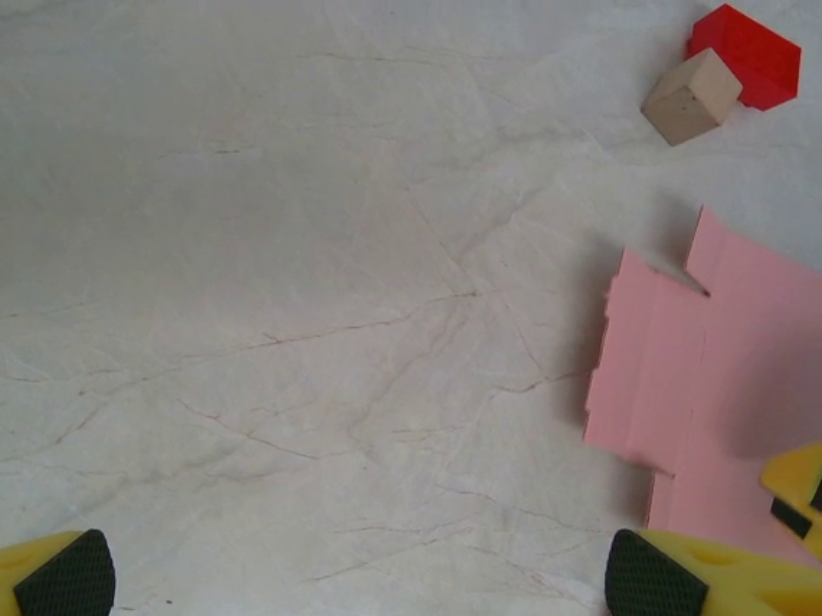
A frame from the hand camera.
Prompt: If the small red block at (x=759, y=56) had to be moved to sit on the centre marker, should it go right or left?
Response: Left

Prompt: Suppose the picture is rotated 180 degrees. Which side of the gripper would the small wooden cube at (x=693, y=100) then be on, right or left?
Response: Left

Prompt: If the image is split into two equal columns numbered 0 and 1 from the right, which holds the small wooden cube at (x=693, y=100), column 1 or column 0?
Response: Column 0

